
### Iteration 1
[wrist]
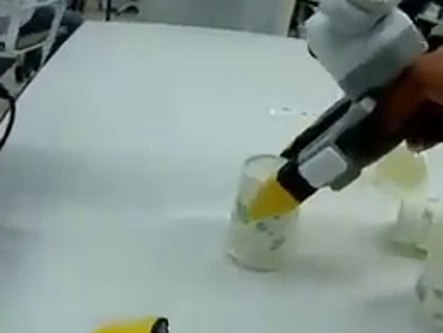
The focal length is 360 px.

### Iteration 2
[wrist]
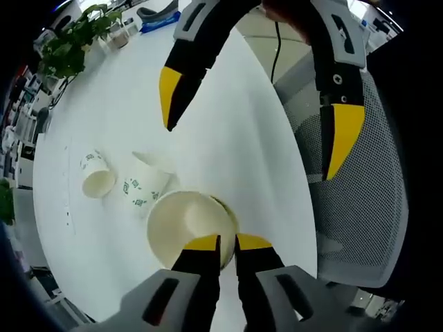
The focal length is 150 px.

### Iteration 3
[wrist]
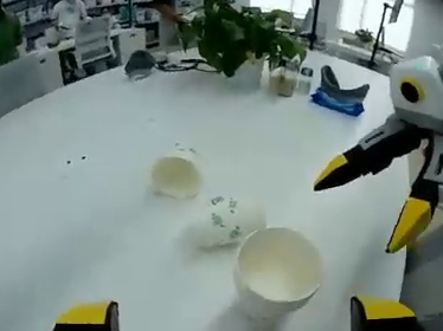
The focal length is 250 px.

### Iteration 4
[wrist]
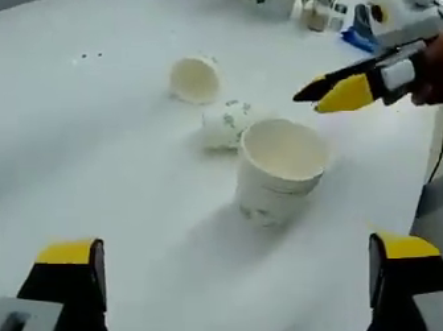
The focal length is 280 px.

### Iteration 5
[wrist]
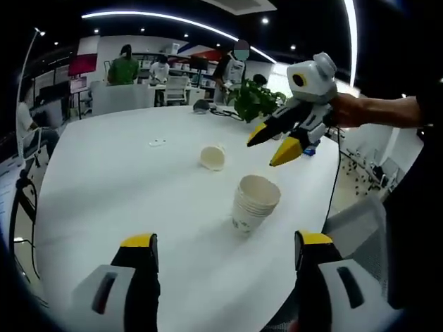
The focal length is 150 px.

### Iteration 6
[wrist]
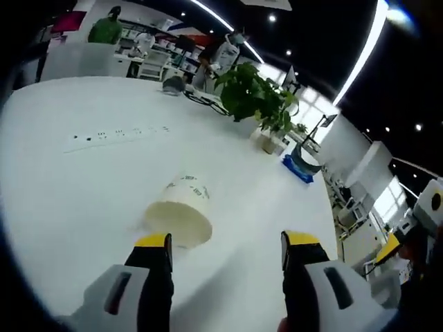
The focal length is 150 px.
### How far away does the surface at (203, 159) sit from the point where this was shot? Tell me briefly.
The surface at (203, 159) sits about 32.9 centimeters away.

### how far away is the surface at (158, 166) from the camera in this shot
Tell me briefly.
About 24.0 centimeters from the camera.

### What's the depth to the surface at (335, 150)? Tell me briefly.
423.0 centimeters from the camera.

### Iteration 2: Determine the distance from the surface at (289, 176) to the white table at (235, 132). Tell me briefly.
Around 11.7 centimeters, point to point.

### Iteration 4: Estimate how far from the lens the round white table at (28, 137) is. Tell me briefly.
I'd estimate 31.6 centimeters.

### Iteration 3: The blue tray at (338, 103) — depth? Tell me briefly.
It's about 70.3 centimeters away.

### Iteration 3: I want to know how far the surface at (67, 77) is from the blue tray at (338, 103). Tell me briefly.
Just about 289.2 centimeters.

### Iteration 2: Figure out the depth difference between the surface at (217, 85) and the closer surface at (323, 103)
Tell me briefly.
by 19.2 centimeters

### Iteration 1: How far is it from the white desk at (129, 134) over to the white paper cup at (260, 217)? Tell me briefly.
About 27.5 centimeters apart.

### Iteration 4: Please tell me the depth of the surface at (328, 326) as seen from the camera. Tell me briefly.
Its depth is about 21.9 centimeters.

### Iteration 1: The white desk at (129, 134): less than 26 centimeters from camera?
Nope

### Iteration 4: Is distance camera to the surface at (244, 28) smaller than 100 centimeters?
Yep

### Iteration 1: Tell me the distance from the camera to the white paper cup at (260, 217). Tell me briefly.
The depth is 29.4 centimeters.

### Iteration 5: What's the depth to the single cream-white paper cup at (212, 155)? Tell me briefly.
It's about 43.1 centimeters away.

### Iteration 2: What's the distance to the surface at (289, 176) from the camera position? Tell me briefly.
Estimated at 22.8 centimeters.

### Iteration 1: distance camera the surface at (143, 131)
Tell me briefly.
Close to 51.2 centimeters.

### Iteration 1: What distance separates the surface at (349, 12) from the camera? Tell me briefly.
19.5 centimeters from the camera.

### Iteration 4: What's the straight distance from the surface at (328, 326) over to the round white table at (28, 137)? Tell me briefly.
It's about 41.5 centimeters.

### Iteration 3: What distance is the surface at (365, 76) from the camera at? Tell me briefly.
I'd say 127.7 centimeters.

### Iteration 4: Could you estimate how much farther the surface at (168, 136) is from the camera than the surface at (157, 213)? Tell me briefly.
Roughly 7.6 centimeters.

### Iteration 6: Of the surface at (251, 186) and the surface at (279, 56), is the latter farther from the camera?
Yep

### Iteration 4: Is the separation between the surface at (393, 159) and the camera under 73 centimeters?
Yep

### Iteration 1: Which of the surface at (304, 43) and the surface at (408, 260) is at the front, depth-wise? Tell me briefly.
Looks like the surface at (408, 260).

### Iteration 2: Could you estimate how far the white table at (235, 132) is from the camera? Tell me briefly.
Looks like 24.0 centimeters.

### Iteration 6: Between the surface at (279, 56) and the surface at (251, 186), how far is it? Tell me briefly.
Close to 547.3 centimeters.

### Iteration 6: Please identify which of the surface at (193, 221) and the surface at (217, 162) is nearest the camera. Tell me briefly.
The surface at (193, 221) is nearer the lens.

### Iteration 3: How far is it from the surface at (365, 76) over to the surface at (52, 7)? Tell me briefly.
Just about 408.3 centimeters.

